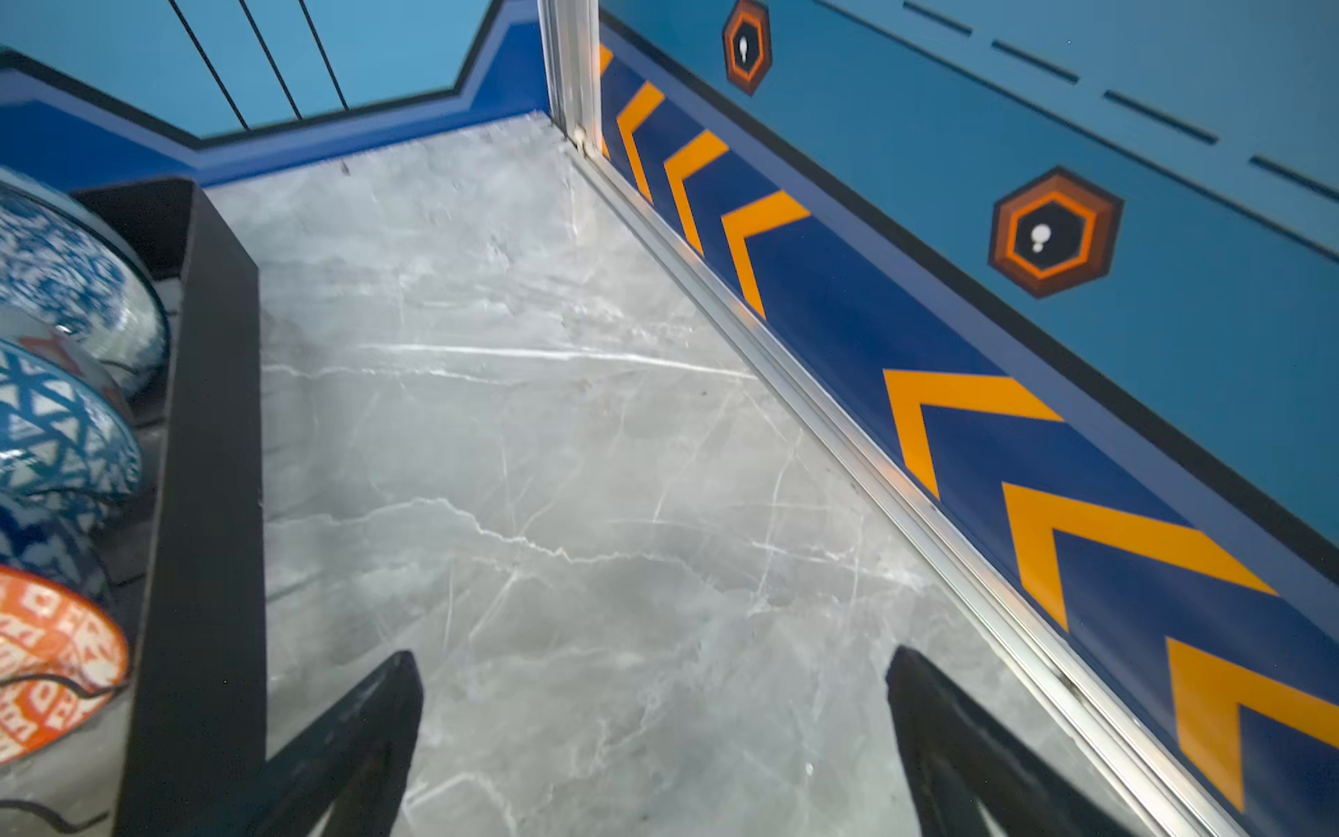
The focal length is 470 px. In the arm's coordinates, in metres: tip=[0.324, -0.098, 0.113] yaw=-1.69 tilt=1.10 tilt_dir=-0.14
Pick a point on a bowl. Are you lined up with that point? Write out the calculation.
Bowl: pixel (109, 294)
Going straight down, the gripper lands at: (638, 721)
Error right in the image ≈ -0.259 m
Error up in the image ≈ 0.160 m
Image right, in the arm's axes = (cos(yaw), sin(yaw)) = (cos(-1.69), sin(-1.69)) = (-0.119, -0.993)
Image up, in the arm's axes = (-sin(yaw), cos(yaw)) = (0.993, -0.119)
Move = error right × image right + error up × image up = -0.259 × (-0.119, -0.993) + 0.160 × (0.993, -0.119) = (0.190, 0.238) m
Goal = tip + move = (0.324, -0.098) + (0.190, 0.238) = (0.514, 0.140) m
Distance to move = √(0.190² + 0.238²) = 0.305 m
Lined up (within 0.02 m)? 0.305 ≥ 0.02, so no
